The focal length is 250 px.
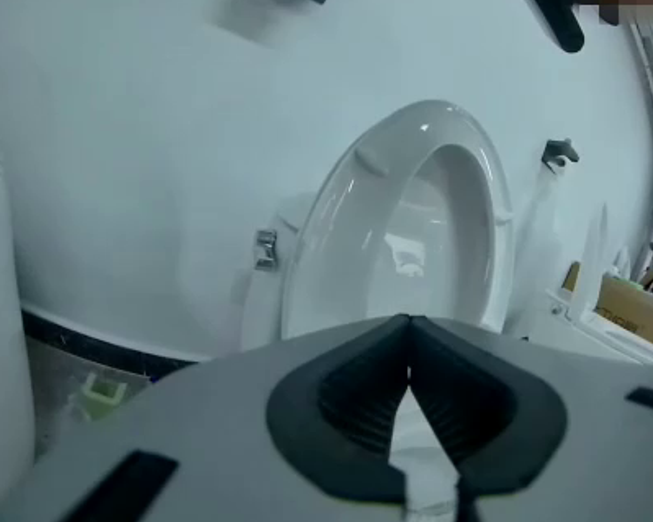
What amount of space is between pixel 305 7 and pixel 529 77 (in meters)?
0.77

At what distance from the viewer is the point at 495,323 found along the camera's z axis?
35.2cm

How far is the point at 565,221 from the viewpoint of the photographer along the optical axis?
879 millimetres

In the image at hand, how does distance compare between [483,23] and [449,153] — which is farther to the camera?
[483,23]

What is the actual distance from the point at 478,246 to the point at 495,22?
0.72m

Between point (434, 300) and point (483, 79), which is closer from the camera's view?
point (434, 300)

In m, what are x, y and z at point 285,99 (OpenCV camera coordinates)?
(-0.098, -0.312, 0.435)

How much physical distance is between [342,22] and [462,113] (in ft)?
1.19

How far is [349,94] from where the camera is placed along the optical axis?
17.73 inches

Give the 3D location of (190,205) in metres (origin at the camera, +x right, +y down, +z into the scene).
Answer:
(-0.280, -0.100, 0.495)

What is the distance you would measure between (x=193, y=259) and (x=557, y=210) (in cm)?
139.9

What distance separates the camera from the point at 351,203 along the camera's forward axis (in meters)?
0.24

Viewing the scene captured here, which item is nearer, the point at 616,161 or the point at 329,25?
the point at 329,25

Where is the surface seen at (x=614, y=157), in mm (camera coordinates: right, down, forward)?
(1918, -595, 836)

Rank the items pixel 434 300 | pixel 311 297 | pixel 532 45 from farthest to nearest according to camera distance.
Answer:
pixel 532 45
pixel 434 300
pixel 311 297

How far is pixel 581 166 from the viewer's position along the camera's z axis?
752 millimetres

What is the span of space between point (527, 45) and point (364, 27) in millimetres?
633

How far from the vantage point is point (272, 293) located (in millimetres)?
305

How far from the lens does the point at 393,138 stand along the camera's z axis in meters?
0.24

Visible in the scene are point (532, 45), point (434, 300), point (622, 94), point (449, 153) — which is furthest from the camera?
point (622, 94)

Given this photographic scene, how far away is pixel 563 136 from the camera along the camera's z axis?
0.64 meters

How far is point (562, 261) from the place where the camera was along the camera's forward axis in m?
1.01

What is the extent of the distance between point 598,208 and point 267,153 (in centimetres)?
127.2
